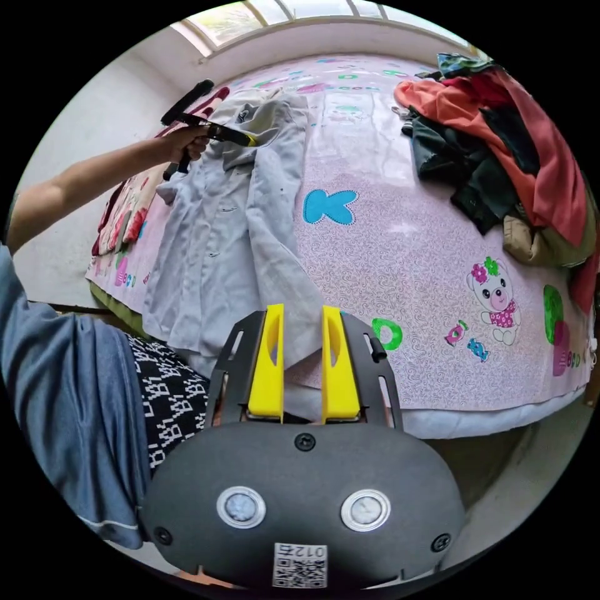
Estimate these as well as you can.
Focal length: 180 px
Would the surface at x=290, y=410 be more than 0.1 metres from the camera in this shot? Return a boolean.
true
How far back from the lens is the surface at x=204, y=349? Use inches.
I'd estimate 11.5 inches.
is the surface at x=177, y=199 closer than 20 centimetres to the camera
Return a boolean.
false
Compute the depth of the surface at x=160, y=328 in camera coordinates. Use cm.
Somewhere near 36.7 centimetres.
